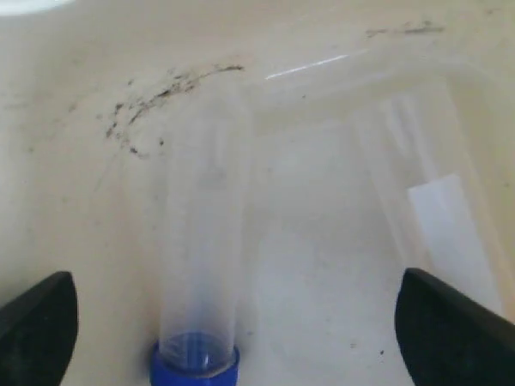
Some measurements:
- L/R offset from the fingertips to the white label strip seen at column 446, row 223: right 7.2 cm
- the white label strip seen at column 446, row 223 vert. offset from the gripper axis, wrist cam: up 1.0 cm
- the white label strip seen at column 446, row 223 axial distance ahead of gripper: 3.0 cm
